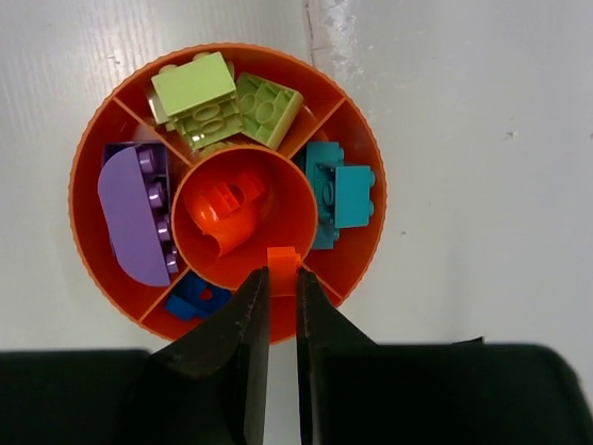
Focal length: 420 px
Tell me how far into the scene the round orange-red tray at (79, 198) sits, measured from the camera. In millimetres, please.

183

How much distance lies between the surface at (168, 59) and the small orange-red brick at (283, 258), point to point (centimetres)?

9.9

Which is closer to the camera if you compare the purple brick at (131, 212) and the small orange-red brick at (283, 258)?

small orange-red brick

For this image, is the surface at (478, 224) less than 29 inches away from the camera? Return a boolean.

True

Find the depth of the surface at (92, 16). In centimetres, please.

24.6

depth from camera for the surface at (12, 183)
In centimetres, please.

25.6

